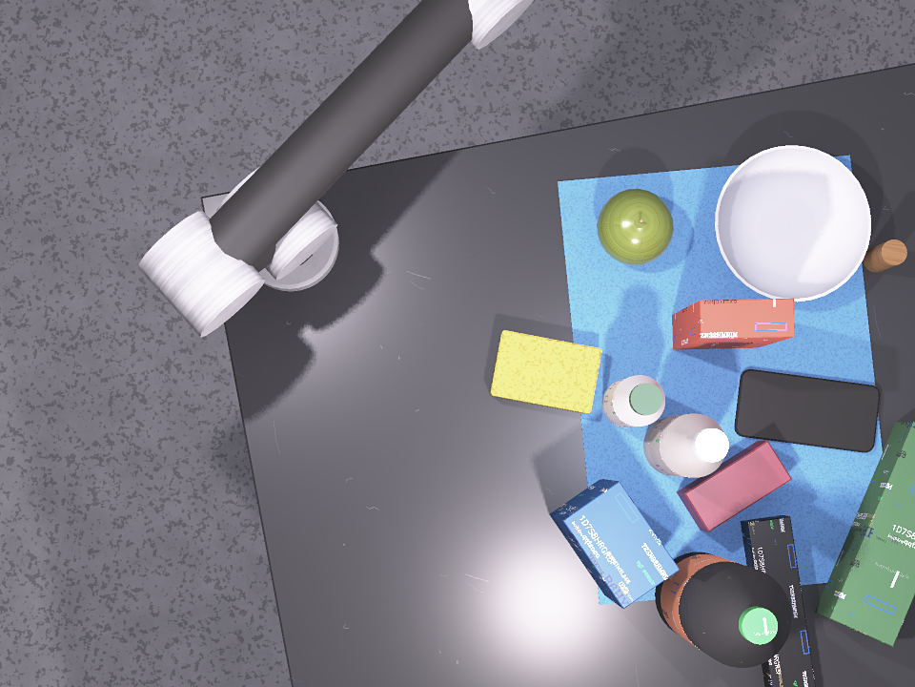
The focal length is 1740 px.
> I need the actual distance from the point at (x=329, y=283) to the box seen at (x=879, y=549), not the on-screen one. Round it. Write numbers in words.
sixty-one centimetres
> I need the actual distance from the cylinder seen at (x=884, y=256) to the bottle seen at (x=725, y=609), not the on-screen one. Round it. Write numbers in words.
forty-three centimetres
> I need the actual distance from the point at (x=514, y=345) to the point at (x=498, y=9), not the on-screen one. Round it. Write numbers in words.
thirty-five centimetres
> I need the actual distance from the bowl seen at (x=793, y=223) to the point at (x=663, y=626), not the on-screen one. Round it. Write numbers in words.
forty-three centimetres
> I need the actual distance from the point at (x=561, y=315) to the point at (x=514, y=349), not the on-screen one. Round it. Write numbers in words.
seven centimetres
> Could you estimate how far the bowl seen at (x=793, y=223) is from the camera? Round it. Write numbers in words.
one hundred seventy-eight centimetres
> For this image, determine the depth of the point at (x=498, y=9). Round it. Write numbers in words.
one hundred fifty-seven centimetres
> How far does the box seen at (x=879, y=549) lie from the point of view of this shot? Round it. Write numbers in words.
one hundred seventy centimetres
